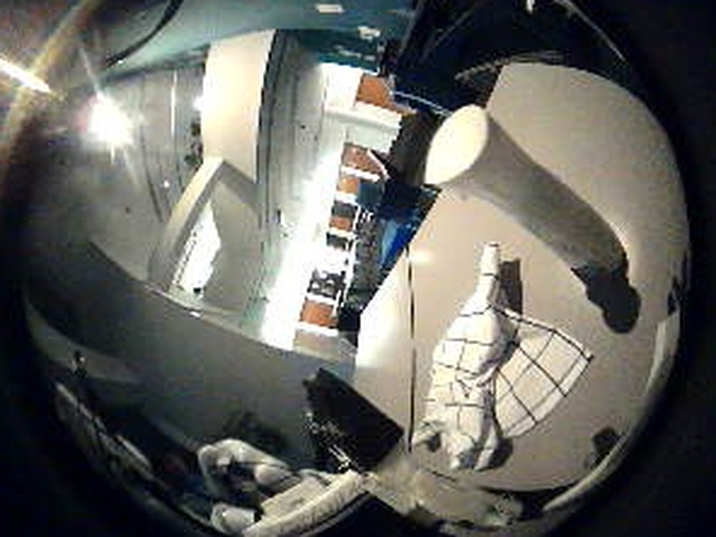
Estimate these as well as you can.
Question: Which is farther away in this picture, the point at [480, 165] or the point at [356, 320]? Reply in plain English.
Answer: The point at [356, 320], it's more distant.

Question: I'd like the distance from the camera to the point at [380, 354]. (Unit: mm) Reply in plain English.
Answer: About 842 millimetres from the camera.

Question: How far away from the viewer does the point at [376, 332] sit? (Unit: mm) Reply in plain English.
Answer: That's 1032 millimetres.

